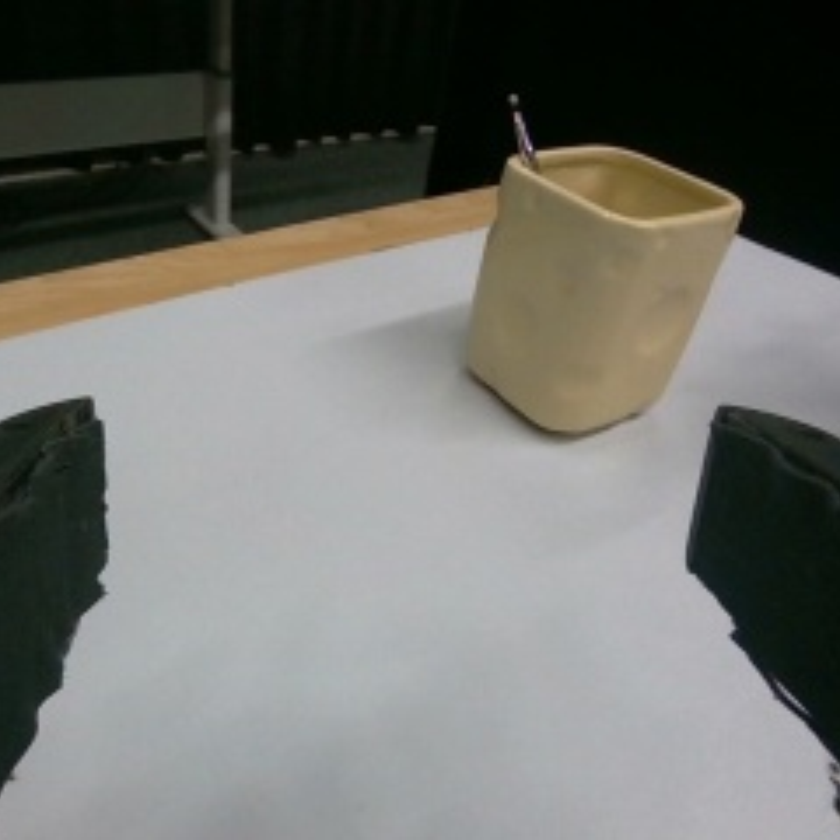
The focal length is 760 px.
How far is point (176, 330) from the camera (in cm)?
40.4
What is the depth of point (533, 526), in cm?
31.1
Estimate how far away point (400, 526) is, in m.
0.303
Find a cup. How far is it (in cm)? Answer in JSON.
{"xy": [614, 229], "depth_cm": 29.4}
